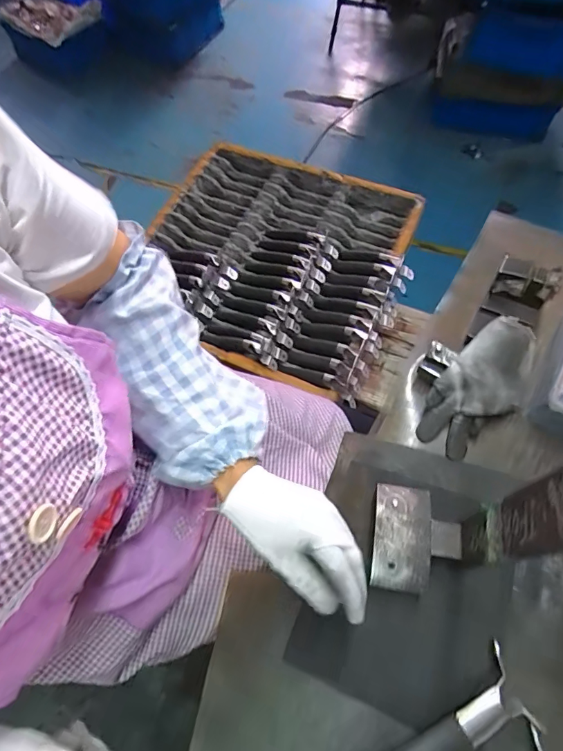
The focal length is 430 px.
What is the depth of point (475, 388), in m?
0.433
